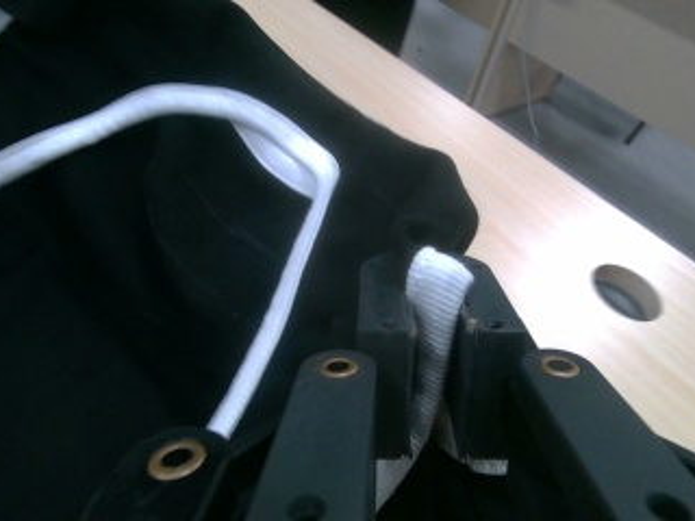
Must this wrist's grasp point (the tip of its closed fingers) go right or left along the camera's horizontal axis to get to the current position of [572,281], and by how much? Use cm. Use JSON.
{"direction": "right", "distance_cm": 13.4}

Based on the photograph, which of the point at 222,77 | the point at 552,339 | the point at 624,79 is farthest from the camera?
the point at 624,79

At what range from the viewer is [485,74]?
1809 mm

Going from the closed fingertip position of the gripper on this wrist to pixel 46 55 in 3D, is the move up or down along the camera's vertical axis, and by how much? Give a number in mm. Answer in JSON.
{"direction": "up", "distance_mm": 90}

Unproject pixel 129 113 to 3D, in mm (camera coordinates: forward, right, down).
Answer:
(190, -85, -58)

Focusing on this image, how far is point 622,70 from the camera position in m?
1.418

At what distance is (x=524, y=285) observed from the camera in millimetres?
296

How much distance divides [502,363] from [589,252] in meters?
0.290

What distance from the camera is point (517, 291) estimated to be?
0.292 metres

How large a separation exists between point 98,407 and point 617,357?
0.273 m

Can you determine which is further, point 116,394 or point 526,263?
point 526,263

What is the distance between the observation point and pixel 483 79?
1825 mm

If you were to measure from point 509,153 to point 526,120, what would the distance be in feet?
6.624

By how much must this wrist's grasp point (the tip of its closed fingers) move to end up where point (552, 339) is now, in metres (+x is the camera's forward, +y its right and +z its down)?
(0.159, 0.105, 0.040)

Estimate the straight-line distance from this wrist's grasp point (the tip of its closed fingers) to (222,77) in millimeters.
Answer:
127

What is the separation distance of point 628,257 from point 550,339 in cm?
11.4

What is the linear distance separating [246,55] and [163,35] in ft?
0.116

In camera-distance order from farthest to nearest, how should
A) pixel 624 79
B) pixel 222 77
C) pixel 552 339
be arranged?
pixel 624 79
pixel 552 339
pixel 222 77

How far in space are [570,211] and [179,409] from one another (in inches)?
11.90

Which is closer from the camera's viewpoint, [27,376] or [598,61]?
[27,376]

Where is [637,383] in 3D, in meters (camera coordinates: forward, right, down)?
(0.259, 0.166, 0.070)

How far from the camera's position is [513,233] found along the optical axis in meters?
0.327

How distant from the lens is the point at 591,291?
301 mm

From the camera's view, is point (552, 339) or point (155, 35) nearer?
point (155, 35)

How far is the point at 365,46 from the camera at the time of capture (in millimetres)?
475

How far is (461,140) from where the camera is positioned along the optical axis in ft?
1.290

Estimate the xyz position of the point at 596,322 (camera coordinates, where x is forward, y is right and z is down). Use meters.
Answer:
(0.285, 0.155, 0.039)
